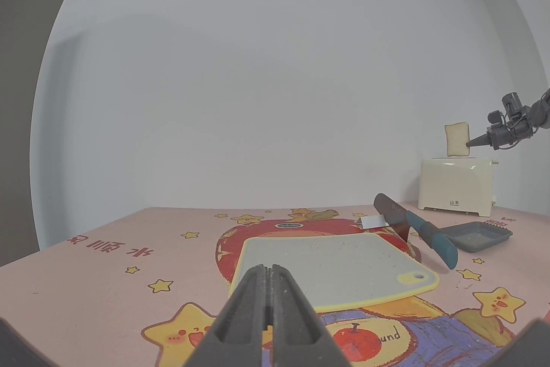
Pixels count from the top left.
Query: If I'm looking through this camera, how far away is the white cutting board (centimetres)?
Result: 22.7
